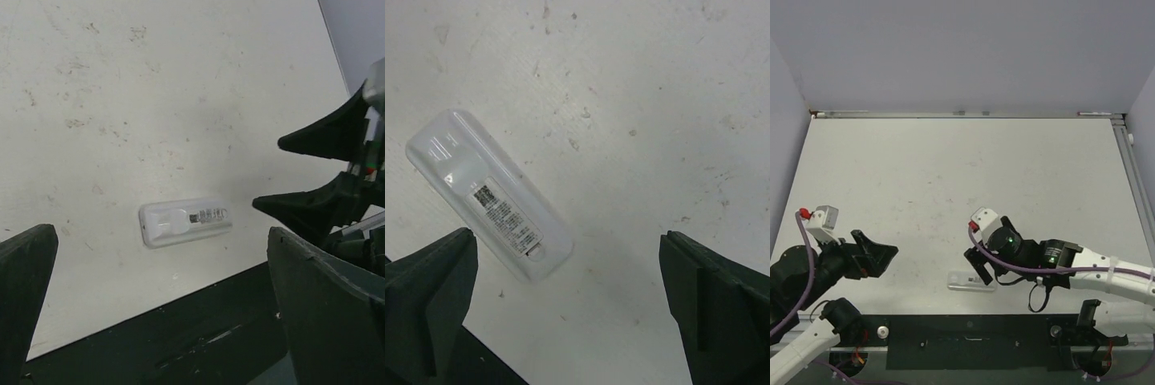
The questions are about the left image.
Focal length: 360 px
For the white remote control at (187, 223), the width is 2 inches.
In this image, the depth of the white remote control at (187, 223) is roughly 17 inches.
